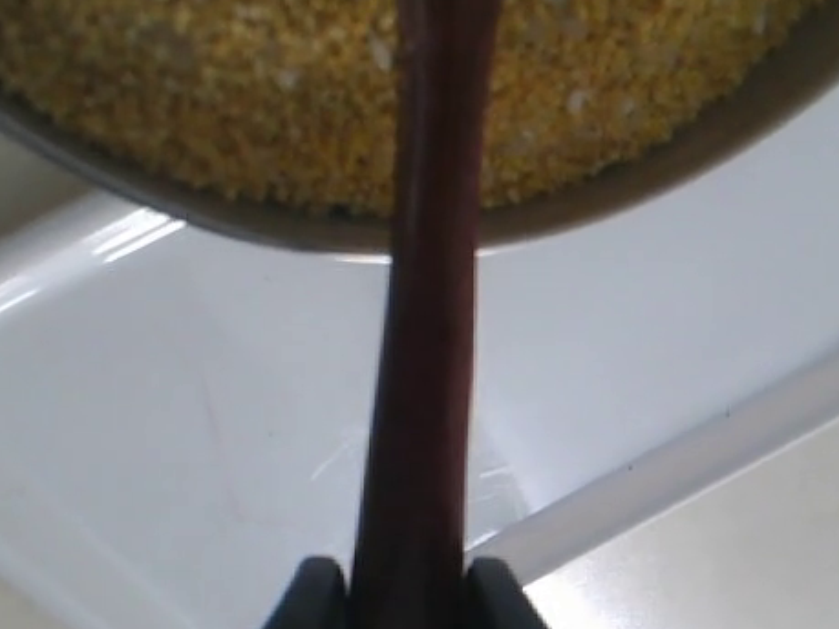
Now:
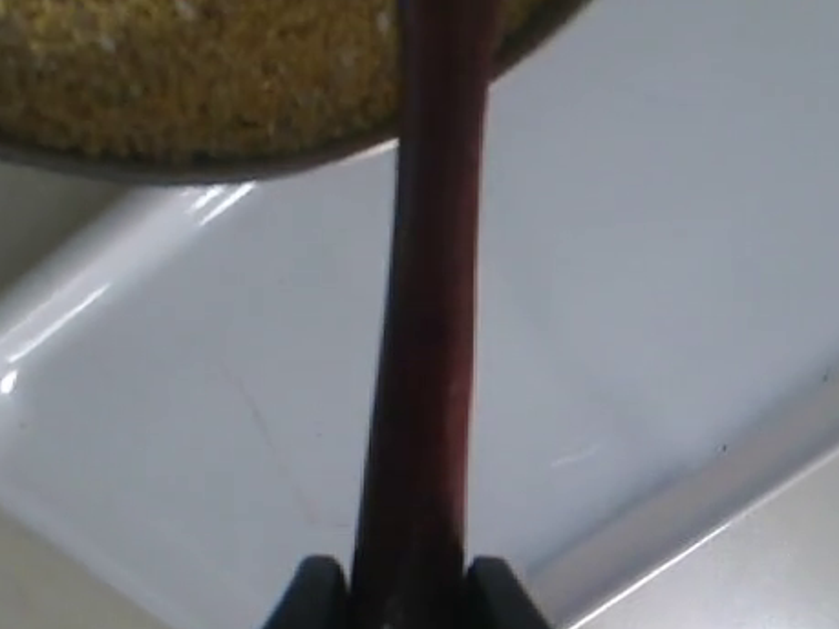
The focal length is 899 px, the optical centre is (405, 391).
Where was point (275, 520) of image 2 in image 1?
[202, 516]
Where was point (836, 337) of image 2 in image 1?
[747, 379]
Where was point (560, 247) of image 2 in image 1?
[549, 275]
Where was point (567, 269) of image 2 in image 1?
[549, 296]
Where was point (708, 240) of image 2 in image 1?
[676, 283]
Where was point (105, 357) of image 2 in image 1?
[58, 340]
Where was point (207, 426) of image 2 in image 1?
[154, 420]
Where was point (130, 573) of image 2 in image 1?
[32, 565]
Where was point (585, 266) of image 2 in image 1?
[566, 294]
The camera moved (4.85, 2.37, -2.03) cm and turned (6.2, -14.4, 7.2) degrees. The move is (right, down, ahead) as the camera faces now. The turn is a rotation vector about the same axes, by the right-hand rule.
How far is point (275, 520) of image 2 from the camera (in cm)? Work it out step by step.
In image 1: (202, 516)
Lens distortion: small
Corrected for the turn = (202, 516) rotated by (-6.2, 14.4, -7.2) degrees = (452, 624)
Shift in x = 452 - 275 = 177 px
Pixels from centre = 452 - 405 = 47 px
Depth = (focal length * move right - pixels from centre * move ahead) / shift = (899 * 4.85 - 47 * (-2.03)) / 177 = (4360.15 - (-95.41)) / 177 = 4455.56 / 177 = 25.2 cm
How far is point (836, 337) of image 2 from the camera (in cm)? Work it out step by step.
In image 1: (747, 379)
Lens distortion: small
Corrected for the turn = (747, 379) rotated by (-6.2, 14.4, -7.2) degrees = (1042, 417)
Shift in x = 1042 - 836 = 206 px
Pixels from centre = 1042 - 405 = 637 px
Depth = (focal length * move right - pixels from centre * move ahead) / shift = (899 * 4.85 - 637 * (-2.03)) / 206 = (4360.15 - (-1293.11)) / 206 = 5653.26 / 206 = 27.4 cm
